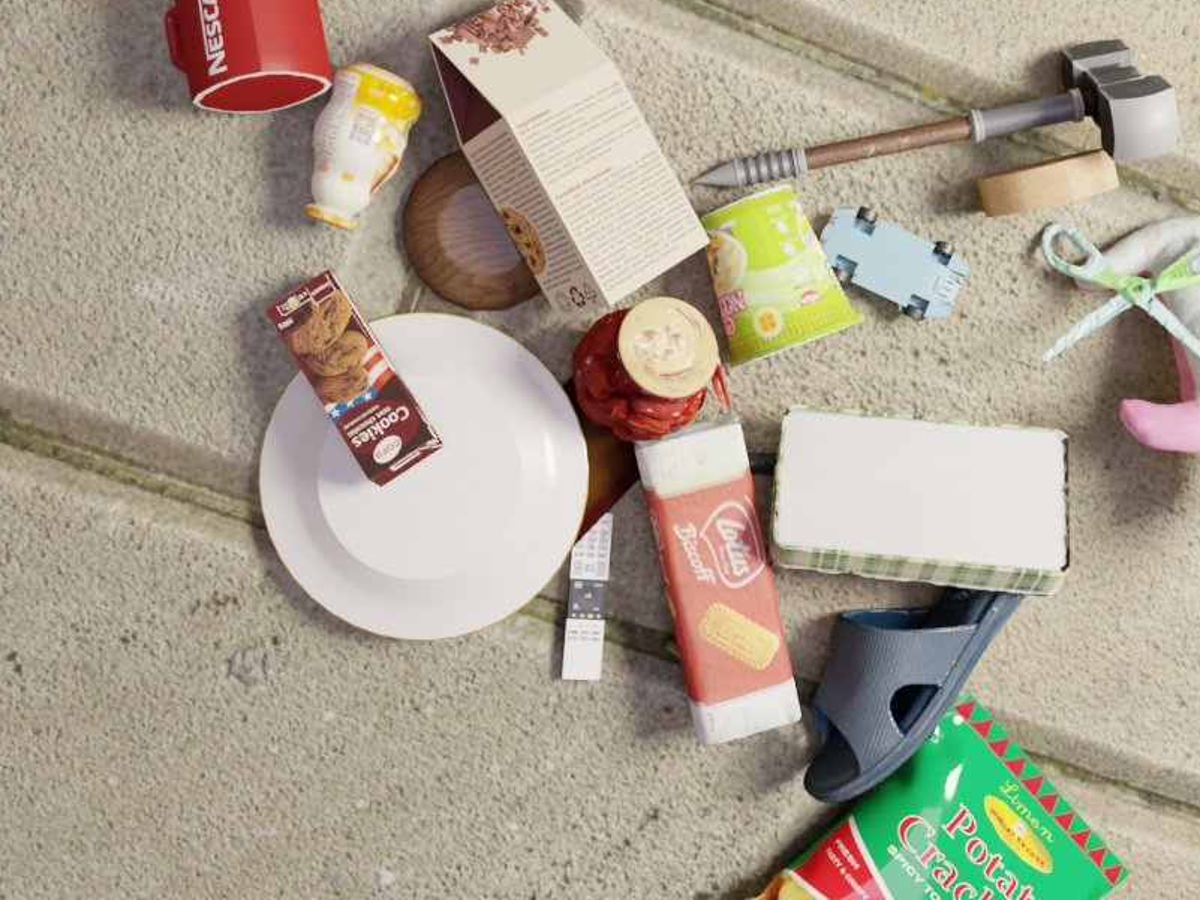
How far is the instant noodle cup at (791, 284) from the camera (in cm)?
96.1
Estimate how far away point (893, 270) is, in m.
0.987
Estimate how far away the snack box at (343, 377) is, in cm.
92.9
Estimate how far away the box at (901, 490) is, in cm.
96.4
